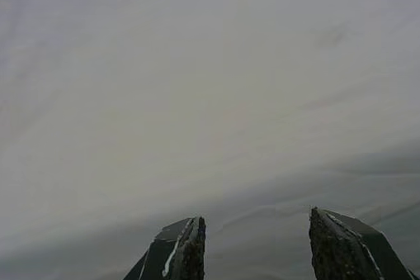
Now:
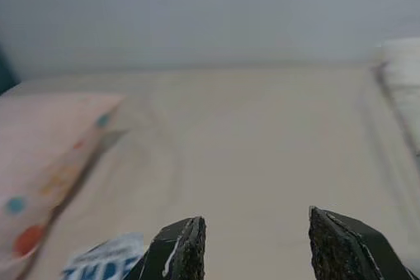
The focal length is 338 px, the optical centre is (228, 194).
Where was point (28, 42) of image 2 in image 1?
out of view
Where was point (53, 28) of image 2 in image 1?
out of view
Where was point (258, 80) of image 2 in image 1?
out of view
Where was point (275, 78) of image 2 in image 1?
out of view
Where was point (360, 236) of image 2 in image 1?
on the gripper
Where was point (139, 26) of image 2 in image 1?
out of view
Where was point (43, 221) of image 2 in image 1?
out of view
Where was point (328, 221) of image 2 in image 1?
on the gripper
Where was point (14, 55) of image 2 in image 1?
out of view
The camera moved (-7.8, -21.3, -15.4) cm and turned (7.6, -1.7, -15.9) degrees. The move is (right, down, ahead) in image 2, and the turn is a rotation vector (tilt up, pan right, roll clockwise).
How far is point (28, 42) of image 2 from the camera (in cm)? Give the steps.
Same point in image 1: out of view, so can't triangulate
Estimated depth: about 95.2 cm
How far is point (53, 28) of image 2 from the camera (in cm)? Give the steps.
Same point in image 1: out of view, so can't triangulate
Estimated depth: about 92.1 cm
